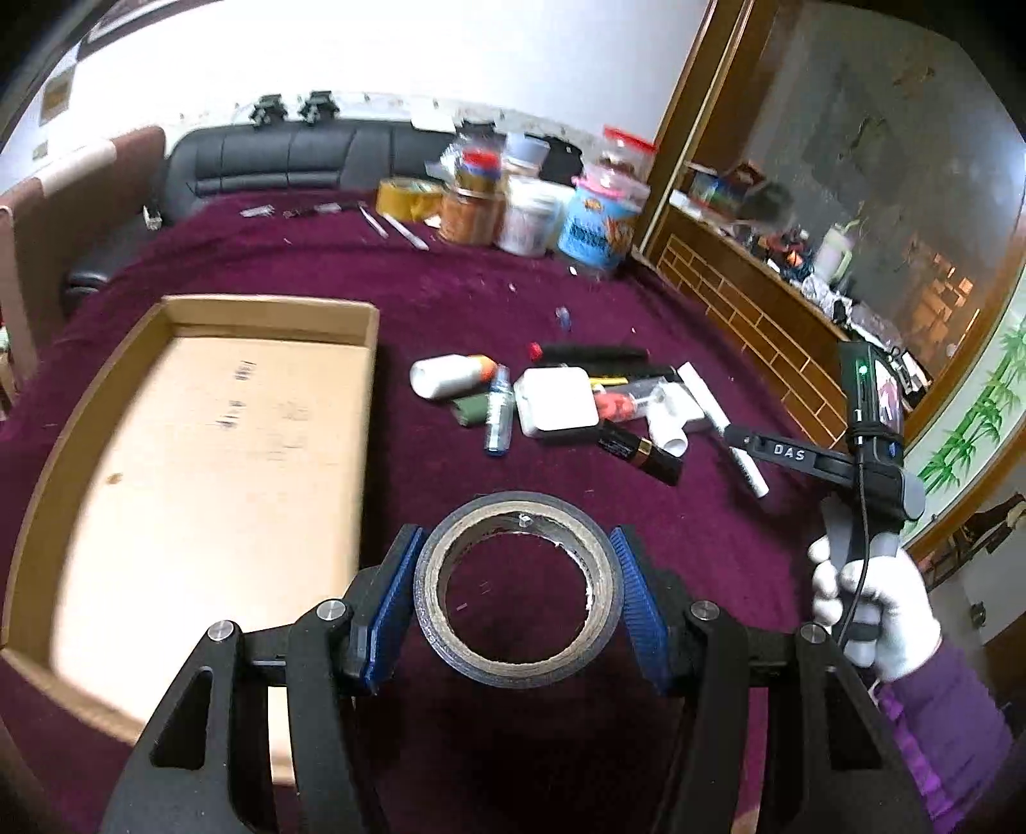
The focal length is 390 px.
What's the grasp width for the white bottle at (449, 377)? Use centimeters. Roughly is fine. Best guess: 3 cm.
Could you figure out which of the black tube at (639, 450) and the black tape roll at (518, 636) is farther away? Looks like the black tube.
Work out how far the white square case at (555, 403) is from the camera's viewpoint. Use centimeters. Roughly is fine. I'd estimate 27 cm.
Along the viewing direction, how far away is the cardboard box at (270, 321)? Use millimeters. I'd say 252 mm.
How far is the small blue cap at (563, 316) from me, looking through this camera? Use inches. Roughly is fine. Approximately 16 in.
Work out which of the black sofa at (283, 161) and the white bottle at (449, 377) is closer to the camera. That would be the white bottle.
